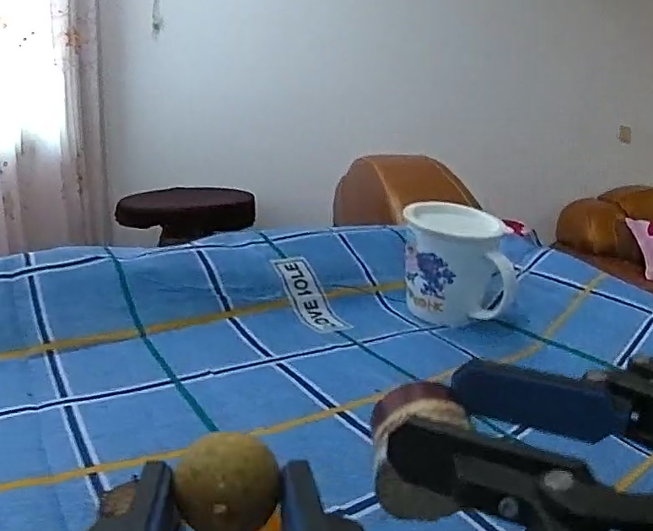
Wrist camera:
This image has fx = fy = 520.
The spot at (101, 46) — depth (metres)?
2.31

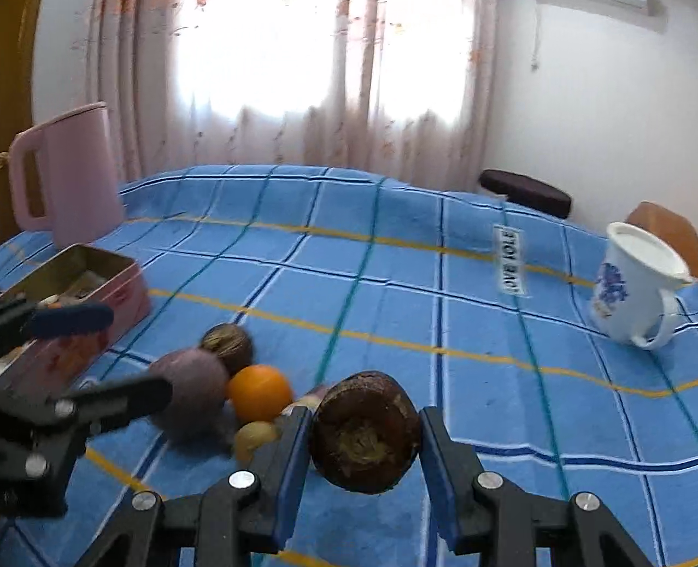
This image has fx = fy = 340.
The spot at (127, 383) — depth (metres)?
0.10

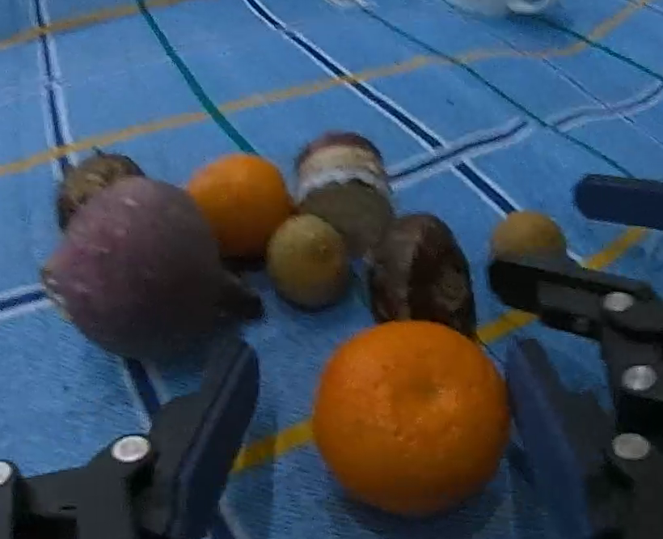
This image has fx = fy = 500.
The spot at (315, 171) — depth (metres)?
0.16

